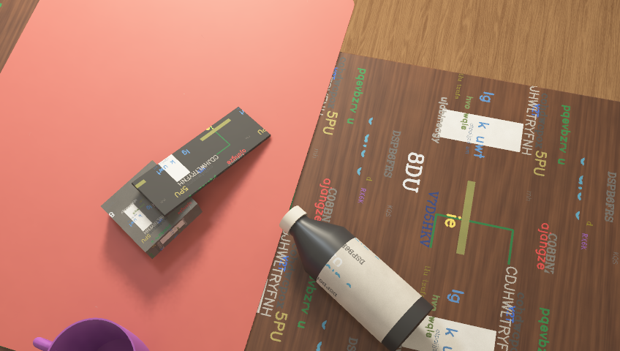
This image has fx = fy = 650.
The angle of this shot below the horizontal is 67°.
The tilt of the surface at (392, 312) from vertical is 78°.
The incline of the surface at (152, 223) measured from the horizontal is 0°.
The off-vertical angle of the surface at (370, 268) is 69°.
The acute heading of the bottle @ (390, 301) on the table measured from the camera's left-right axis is 44°.
